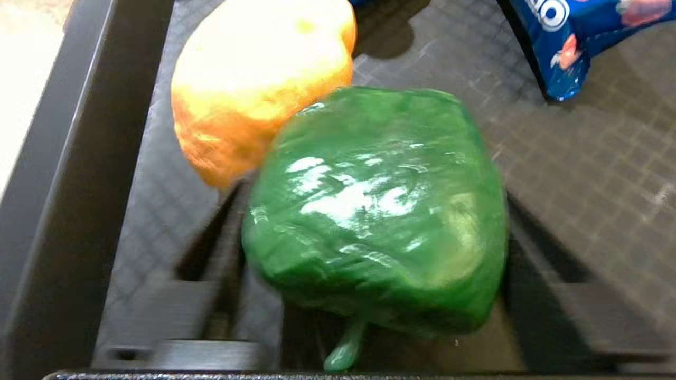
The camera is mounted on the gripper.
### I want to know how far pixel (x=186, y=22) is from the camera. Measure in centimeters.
roughly 23.4 centimeters

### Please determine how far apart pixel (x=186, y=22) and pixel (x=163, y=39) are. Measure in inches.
roughly 0.8 inches

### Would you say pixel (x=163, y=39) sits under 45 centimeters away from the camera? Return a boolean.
true

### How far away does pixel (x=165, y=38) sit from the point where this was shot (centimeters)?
roughly 23.3 centimeters

